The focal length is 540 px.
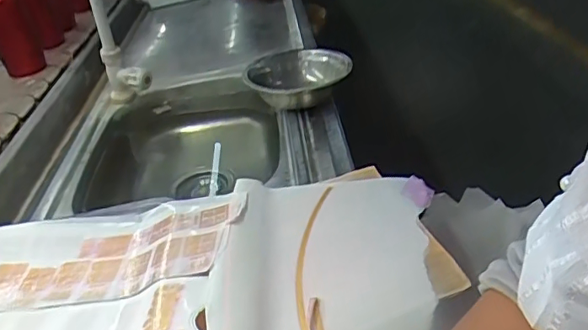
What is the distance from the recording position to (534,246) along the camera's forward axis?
0.340 metres

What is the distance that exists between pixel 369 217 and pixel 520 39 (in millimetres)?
1224

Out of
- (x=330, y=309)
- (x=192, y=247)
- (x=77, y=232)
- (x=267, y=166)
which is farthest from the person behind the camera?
(x=267, y=166)

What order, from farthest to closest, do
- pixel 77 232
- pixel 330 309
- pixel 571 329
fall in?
pixel 77 232 → pixel 330 309 → pixel 571 329

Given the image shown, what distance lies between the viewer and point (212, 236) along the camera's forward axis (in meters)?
0.558

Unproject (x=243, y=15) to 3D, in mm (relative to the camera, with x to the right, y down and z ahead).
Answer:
(-132, -387, 1408)

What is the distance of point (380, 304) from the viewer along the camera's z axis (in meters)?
0.471

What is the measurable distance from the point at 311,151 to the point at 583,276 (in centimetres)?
45.9

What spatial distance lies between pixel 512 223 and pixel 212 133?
621 millimetres

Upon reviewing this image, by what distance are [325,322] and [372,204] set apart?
0.172 metres

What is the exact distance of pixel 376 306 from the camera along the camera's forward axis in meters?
0.468

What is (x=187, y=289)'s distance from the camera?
0.500 m

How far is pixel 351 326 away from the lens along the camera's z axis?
0.453 meters

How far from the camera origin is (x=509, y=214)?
1.105 meters

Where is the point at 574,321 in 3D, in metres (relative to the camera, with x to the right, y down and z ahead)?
(0.153, 0.085, 0.297)

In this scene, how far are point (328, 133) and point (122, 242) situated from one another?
0.998 ft

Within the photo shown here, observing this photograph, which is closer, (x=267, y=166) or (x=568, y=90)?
(x=267, y=166)

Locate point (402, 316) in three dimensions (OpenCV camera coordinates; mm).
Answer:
(91, 127, 456)

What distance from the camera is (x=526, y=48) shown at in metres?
1.560

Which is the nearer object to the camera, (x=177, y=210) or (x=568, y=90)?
(x=177, y=210)

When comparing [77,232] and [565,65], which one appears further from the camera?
[565,65]

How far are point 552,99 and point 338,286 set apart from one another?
1.363m

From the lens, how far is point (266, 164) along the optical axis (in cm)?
90.6
